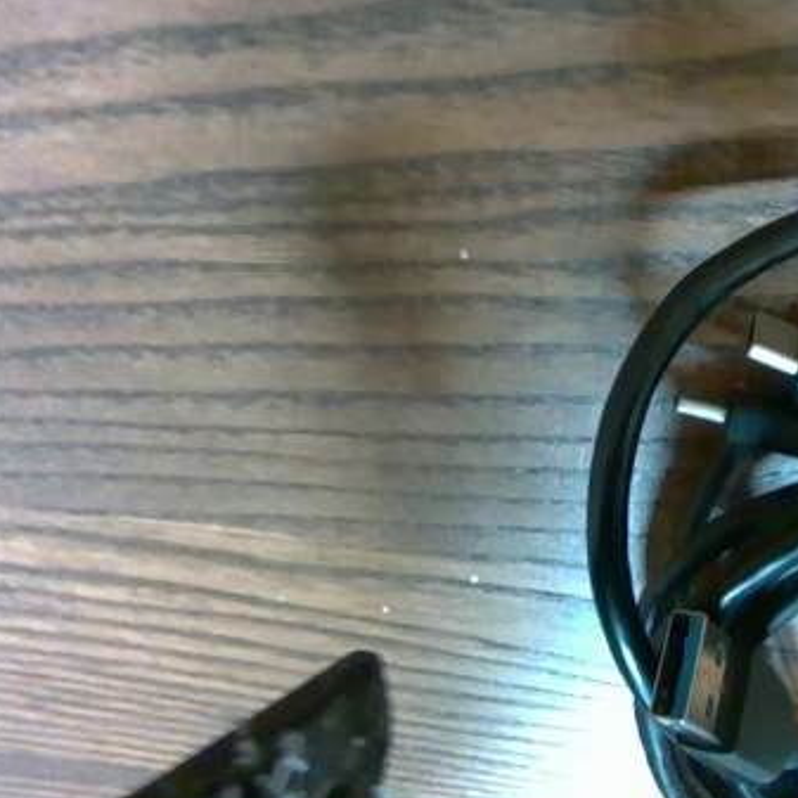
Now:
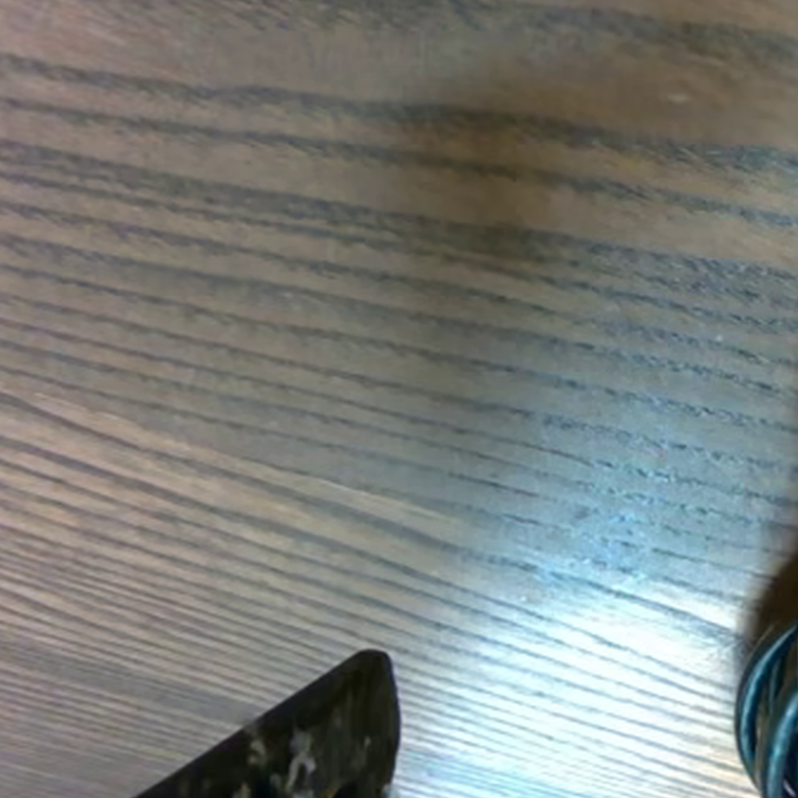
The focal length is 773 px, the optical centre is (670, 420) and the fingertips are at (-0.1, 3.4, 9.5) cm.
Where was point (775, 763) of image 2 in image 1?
[663, 768]
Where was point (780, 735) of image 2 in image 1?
[653, 734]
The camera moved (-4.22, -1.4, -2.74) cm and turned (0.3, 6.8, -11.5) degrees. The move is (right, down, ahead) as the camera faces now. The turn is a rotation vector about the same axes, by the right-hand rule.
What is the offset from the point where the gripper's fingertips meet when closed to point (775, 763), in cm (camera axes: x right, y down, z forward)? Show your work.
Same point in image 1: (663, 768)
Lens distortion: small
With the camera's turn undone = (663, 768) rotated by (-0.3, -6.8, 11.5) degrees = (500, 760)
Parallax in x = 500 - 775 = -275 px
Pixels from centre = 500 - 670 = -170 px
Depth = (focal length * move right - pixels from centre * move ahead) / parallax = (773 * (-4.22) - (-170) * (-2.74)) / (-275) = (-3262.06 - 465.8) / (-275) = -3727.86 / (-275) = 13.6 cm
Right of the camera = (x - centre x) * depth / focal length = (775 - 670) * 13.6 / 773 = 1.8 cm
Down from the camera = (y - centre y) * depth / focal length = (763 - 420) * 13.6 / 773 = 6.0 cm
From the fingertips = (right, down, depth) - fingertips = (1.8, 6.0, 13.6) - (-0.1, 3.4, 9.5) = (1.9, 2.6, 4.1) cm
Would the fingertips close on that exact spot? no
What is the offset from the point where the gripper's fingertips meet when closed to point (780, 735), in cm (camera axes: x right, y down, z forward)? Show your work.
Same point in image 1: (653, 734)
Lens distortion: small
With the camera's turn undone = (653, 734) rotated by (-0.3, -6.8, 11.5) degrees = (497, 724)
Parallax in x = 497 - 780 = -283 px
Pixels from centre = 497 - 670 = -173 px
Depth = (focal length * move right - pixels from centre * move ahead) / parallax = (773 * (-4.22) - (-173) * (-2.74)) / (-283) = (-3262.06 - 474.02) / (-283) = -3736.08 / (-283) = 13.2 cm
Right of the camera = (x - centre x) * depth / focal length = (780 - 670) * 13.2 / 773 = 1.9 cm
Down from the camera = (y - centre y) * depth / focal length = (735 - 420) * 13.2 / 773 = 5.4 cm
From the fingertips = (right, down, depth) - fingertips = (1.9, 5.4, 13.2) - (-0.1, 3.4, 9.5) = (2.0, 2.0, 3.7) cm
Would the fingertips close on that exact spot? no
